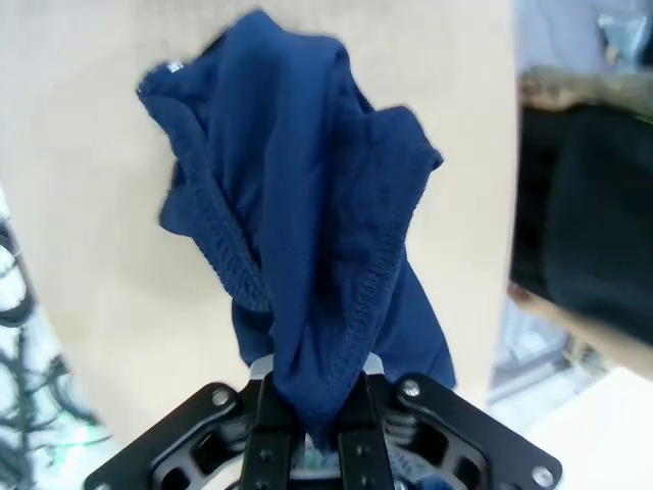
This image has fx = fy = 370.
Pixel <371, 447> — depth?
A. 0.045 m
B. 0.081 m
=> B
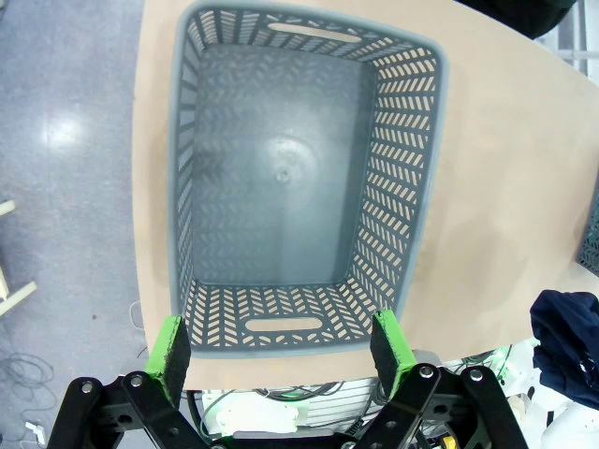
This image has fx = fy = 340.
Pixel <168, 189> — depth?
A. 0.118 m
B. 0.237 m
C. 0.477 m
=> B
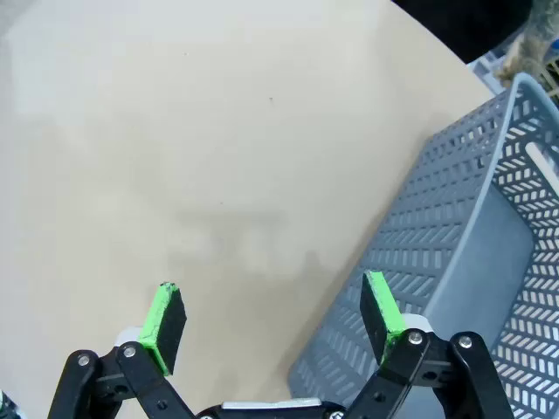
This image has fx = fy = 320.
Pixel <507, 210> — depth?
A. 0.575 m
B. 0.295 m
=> B
